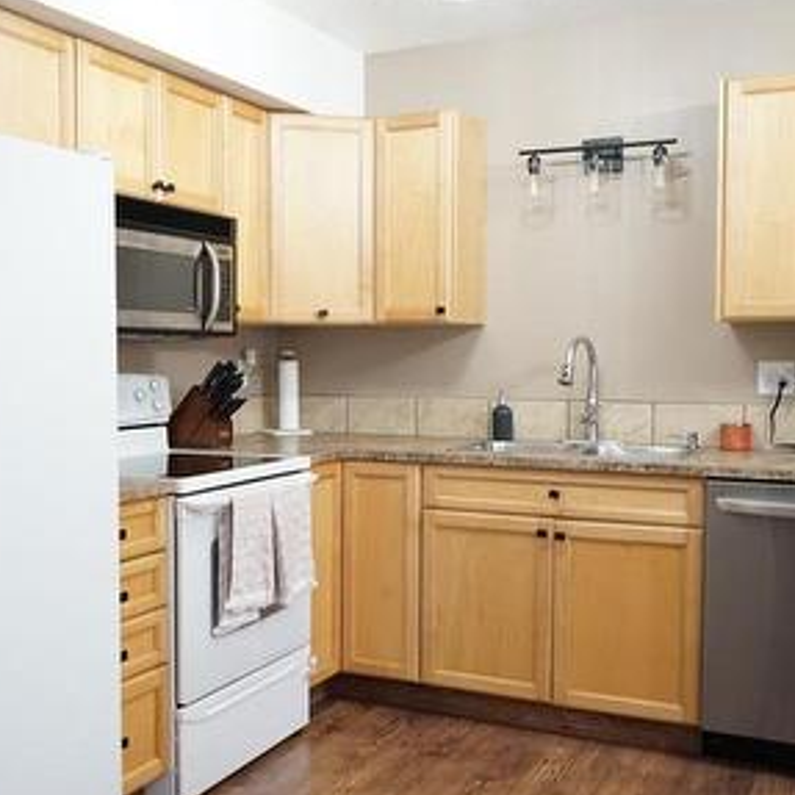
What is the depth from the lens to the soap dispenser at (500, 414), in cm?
400.4
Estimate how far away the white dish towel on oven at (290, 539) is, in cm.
322.1
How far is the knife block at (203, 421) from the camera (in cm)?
369.9
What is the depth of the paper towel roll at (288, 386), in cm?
428.1
